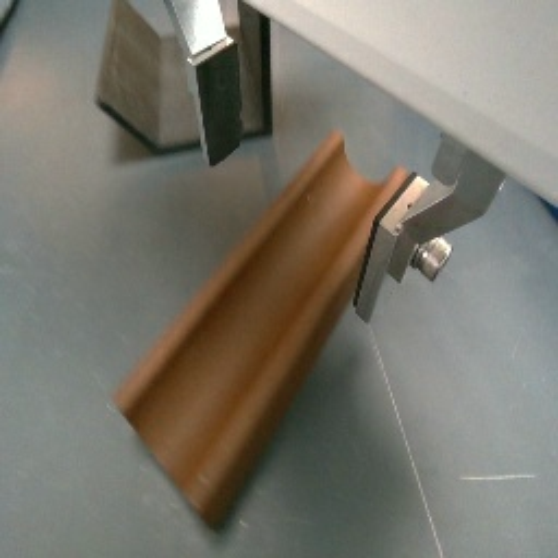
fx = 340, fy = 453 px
Query: How far is the surface at [465, 406] away from the surface at [441, 92], in centimeters?
Result: 11.7 centimetres
Query: Check whether the distance from the camera to the surface at [465, 406] exceeds 28 centimetres. (Y/N)
Result: N
Query: In terms of distance from the camera, does the surface at [393, 81] exceed the surface at [262, 22]? (Y/N)
Result: N
Query: Compare the surface at [441, 92] with the surface at [304, 197]: which one is closer to the camera?
Result: the surface at [441, 92]
Query: Is the surface at [430, 59] in excess of 5 centimetres from the lens? (Y/N)
Result: Y
Query: how far away is the surface at [40, 27] from the camera in this shot
Answer in centimeters.
Result: 32.3 centimetres
